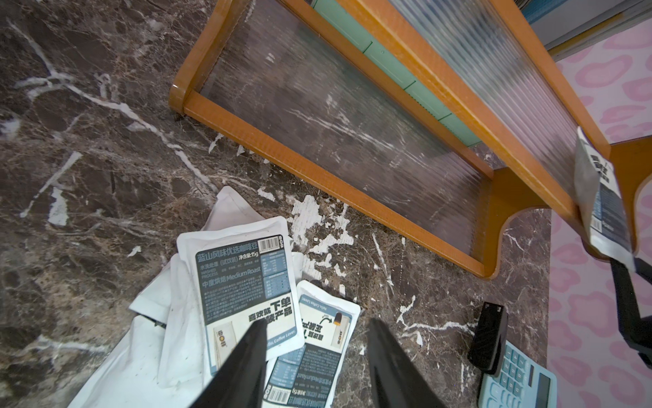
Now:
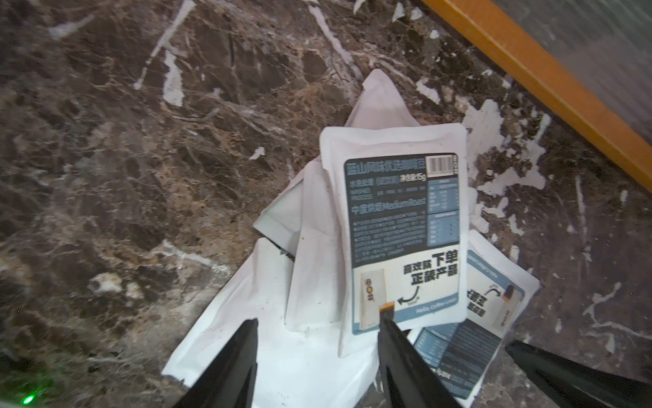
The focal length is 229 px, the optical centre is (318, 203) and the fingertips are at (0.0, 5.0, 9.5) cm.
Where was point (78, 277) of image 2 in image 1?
out of view
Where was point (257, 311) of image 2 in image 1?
[131, 378]
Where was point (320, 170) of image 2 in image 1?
[180, 260]
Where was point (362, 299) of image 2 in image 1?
[216, 346]
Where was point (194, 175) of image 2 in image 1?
[75, 275]
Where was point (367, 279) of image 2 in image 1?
[218, 331]
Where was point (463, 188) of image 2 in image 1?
[288, 255]
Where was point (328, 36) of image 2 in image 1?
[190, 167]
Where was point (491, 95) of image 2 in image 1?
[309, 192]
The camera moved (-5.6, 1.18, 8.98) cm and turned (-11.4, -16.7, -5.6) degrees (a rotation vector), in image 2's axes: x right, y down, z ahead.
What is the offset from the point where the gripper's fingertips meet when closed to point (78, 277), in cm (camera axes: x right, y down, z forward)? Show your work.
In image 1: out of view, so can't triangulate
Depth ≈ 12.9 cm
Right of the camera ≈ -13.6 cm
Down from the camera ≈ 3.9 cm
Offset = (right, down, depth) - fingertips = (-13.6, 3.9, 12.9) - (0.0, 5.0, 9.5) = (-13.6, -1.1, 3.4) cm
Would closing now pinch that exact spot? no
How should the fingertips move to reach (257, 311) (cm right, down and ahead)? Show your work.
In image 1: (131, 378)
Lens distortion: small
Without the rotation = (131, 378) rotated by (11.4, 16.7, 5.6) degrees = (225, 283)
Disparity in x = 225 - 257 = -32 px
Pixels from centre = 225 - 318 = -93 px
Depth = (focal length · move right - pixels from centre · move ahead) / disparity = (229 · (-5.6) - (-93) · 8.98) / (-32) = (-1282.4 - (-835.14)) / (-32) = -447.26 / (-32) = 14.0 cm
Right of the camera ≈ -3.7 cm
Down from the camera ≈ 6.1 cm
Offset = (right, down, depth) - fingertips = (-3.7, 6.1, 14.0) - (0.0, 5.0, 9.5) = (-3.7, 1.1, 4.5) cm
Would closing now pinch that exact spot? no
